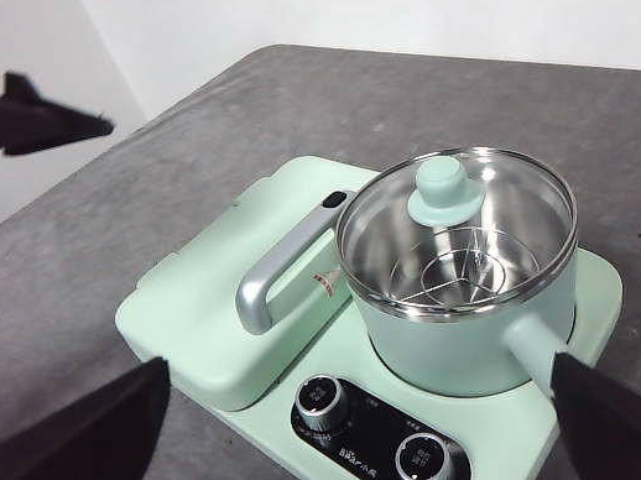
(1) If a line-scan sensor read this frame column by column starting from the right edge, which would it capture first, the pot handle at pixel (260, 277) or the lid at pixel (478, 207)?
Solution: The lid
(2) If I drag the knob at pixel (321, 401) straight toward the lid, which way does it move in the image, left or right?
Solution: Right
